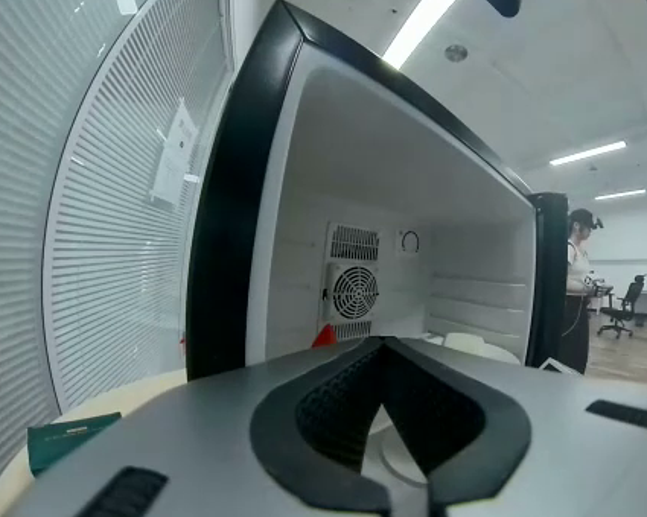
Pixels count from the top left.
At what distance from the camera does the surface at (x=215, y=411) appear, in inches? 2.4 inches
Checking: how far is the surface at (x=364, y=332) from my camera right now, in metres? 0.379 metres
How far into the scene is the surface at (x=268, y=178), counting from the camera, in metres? 0.088 metres
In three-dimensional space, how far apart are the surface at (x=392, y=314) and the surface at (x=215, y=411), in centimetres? 37.9 centimetres
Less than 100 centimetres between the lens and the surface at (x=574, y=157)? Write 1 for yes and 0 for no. 0
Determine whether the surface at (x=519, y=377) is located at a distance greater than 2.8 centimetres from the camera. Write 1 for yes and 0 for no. 1
